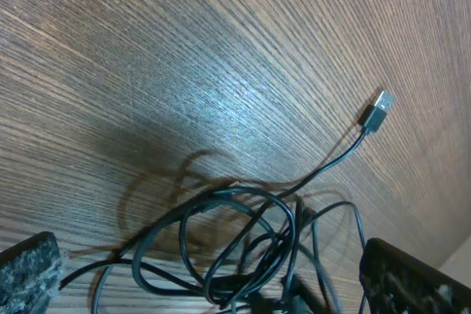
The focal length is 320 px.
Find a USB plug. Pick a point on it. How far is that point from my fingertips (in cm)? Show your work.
Where the fingertips would meet: pixel (211, 251), depth ≈ 9.5 cm
USB plug: pixel (374, 114), depth ≈ 23.0 cm
Forward = object depth - fingertip depth = 23.0 - 9.5 = 13.5 cm
Right of the fingertips ≈ 11.8 cm
Down from the fingertips ≈ -5.2 cm
Total distance = √(forward² + right² + down²) = √(13.5² + 11.8² + (-5.2)²) = 18.7 cm
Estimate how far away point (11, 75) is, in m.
0.107
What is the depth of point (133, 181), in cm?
15.6
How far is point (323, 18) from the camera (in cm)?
16.5
